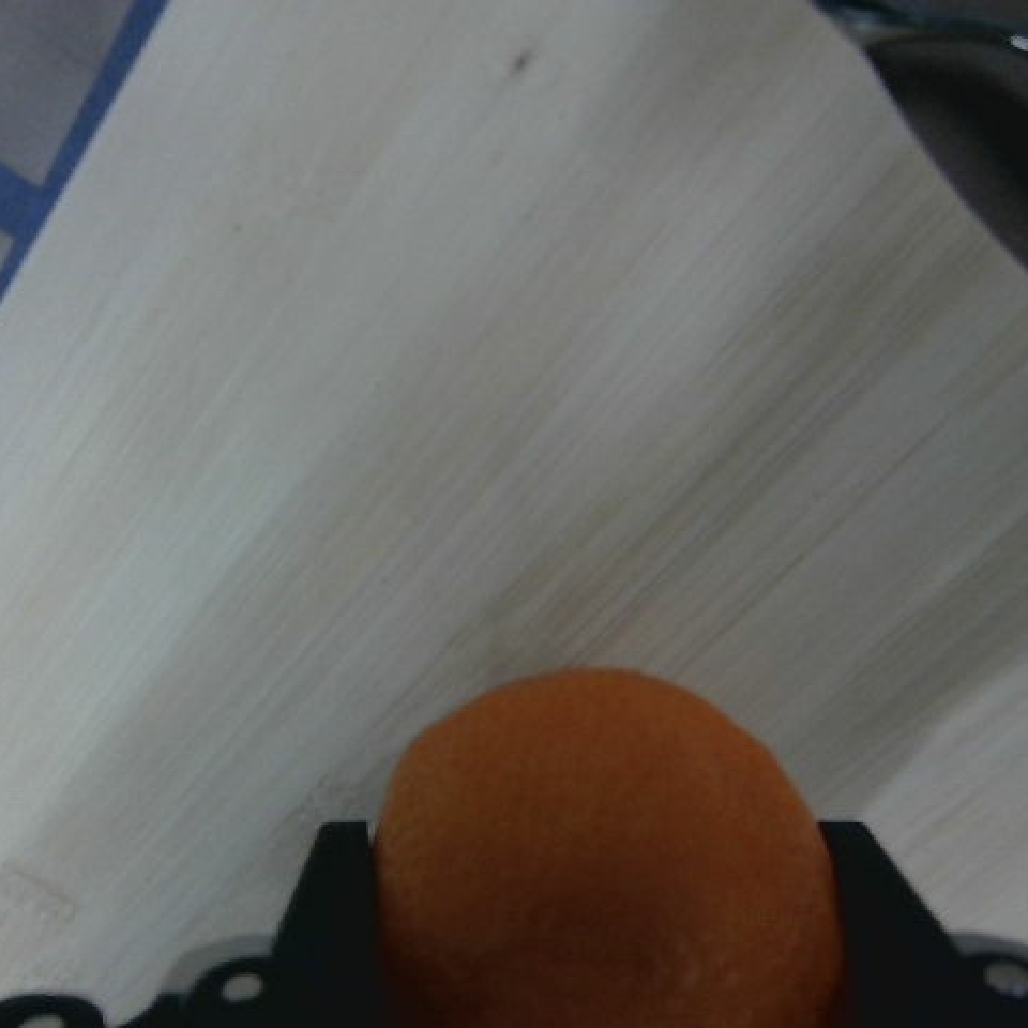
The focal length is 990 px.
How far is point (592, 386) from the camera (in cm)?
15.8
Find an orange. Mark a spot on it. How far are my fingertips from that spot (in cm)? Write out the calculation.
Where the fingertips would meet: pixel (586, 874), depth ≈ 16.0 cm
Orange: pixel (600, 857), depth ≈ 11.6 cm
Ahead = object depth − fingertip depth = 11.6 − 16.0 = -4.4 cm
Right of the fingertips ≈ -0.2 cm
Down from the fingertips ≈ -1.8 cm
Total distance = √(ahead² + right² + down²) = √((-4.4)² + (-0.2)² + (-1.8)²) = 4.8 cm
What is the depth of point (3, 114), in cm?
15.3
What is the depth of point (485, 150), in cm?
14.4
